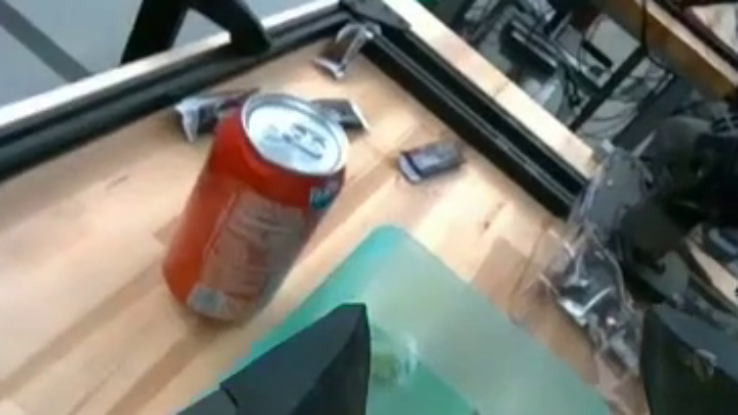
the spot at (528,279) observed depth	54.8 centimetres
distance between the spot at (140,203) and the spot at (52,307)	8.8 centimetres
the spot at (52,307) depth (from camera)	34.7 centimetres
